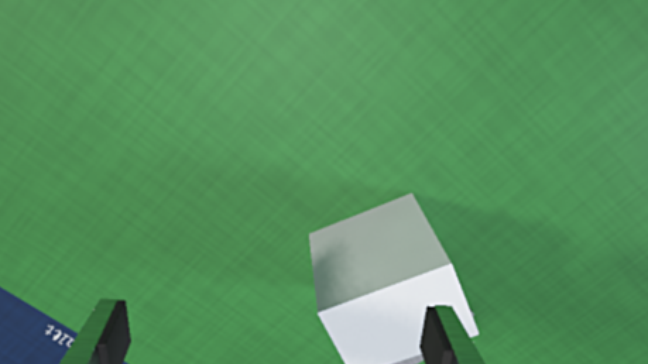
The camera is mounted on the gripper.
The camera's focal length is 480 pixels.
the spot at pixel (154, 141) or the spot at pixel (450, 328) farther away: the spot at pixel (154, 141)
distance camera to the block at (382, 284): 173 mm
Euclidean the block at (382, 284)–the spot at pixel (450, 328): 38 mm
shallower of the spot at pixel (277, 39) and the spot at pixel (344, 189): the spot at pixel (277, 39)
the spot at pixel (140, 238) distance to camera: 214 mm
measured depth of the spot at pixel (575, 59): 196 mm
